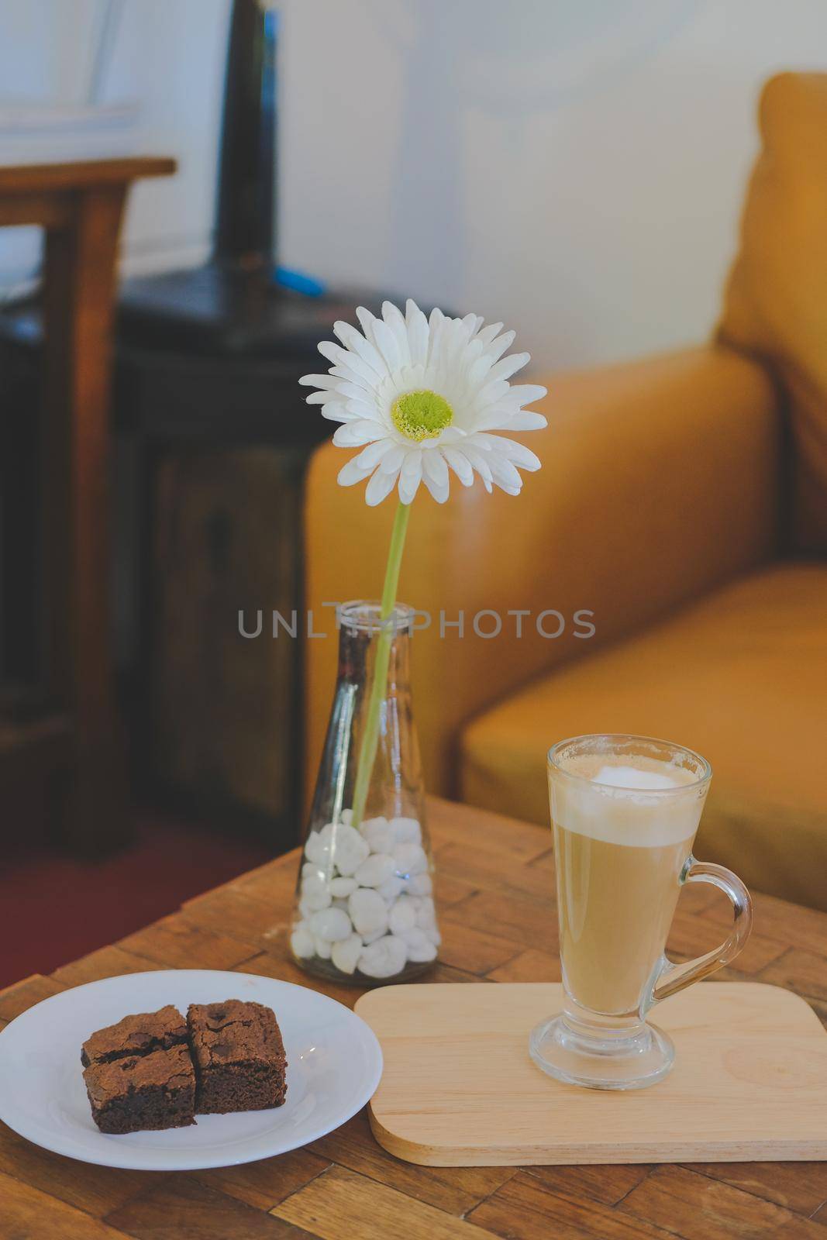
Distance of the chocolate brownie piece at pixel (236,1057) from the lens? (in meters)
0.881 meters
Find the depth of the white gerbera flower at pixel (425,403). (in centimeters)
93.3 centimeters
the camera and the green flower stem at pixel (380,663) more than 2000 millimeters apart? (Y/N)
N
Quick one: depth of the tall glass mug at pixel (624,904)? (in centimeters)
92.6 centimeters
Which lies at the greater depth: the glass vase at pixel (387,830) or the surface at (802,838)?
the surface at (802,838)
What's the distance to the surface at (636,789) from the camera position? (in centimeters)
90.3 centimeters
